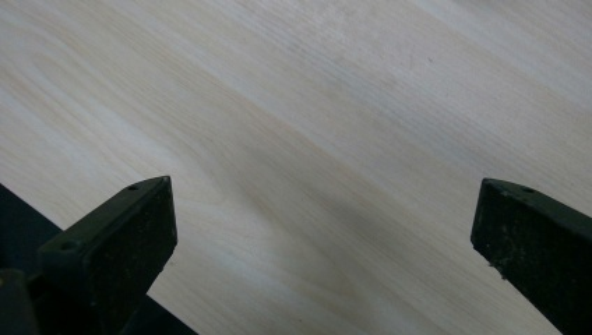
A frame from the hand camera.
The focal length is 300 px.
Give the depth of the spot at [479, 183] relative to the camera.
About 5.4 inches.
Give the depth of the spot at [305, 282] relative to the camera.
About 5.6 inches.
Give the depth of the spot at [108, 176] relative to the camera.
About 6.0 inches.
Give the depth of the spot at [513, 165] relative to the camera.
About 5.3 inches.
